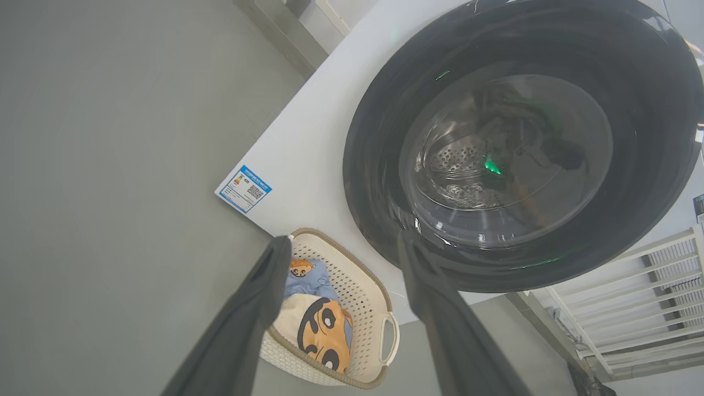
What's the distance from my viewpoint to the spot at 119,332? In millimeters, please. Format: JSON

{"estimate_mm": 350}

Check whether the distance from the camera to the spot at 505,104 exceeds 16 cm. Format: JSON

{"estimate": true}

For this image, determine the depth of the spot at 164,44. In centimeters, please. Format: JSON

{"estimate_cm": 66.3}

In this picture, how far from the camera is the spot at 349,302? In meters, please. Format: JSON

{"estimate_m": 0.612}

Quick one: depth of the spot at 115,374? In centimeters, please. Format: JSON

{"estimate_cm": 32.7}

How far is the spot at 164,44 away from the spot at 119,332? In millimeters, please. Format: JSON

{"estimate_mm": 655}

